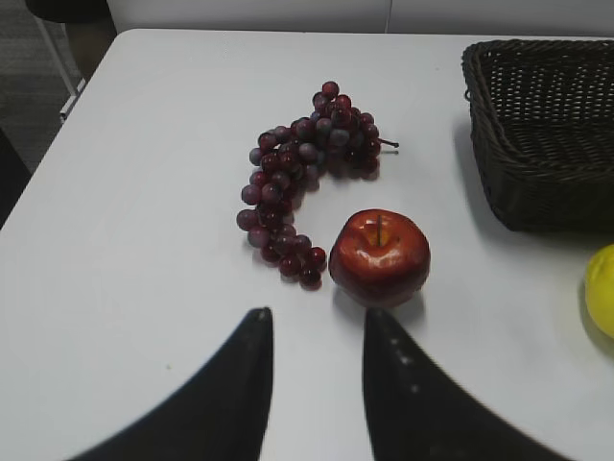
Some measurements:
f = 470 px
Depth of the grape seen at (302, 177) from the viewer? No need to be exact. Don't use digits.
Answer: Four hundred sixty-four millimetres
What is the depth value of the dark red apple seen at (381, 255)? No need to be exact. Don't use digits.
Answer: Three hundred twenty-four millimetres
how much further back is the spot at pixel (283, 43) compared to the spot at pixel (505, 445)
No need to be exact. Don't use digits.
Answer: Five hundred ninety-one millimetres
What's the depth of the spot at pixel (118, 265) in this frame? No need to be exact. Don't use digits.
Answer: Four hundred ten millimetres
Distance from camera to the spot at pixel (430, 29): does it exceed 380 millimetres? Answer yes or no.
Answer: Yes
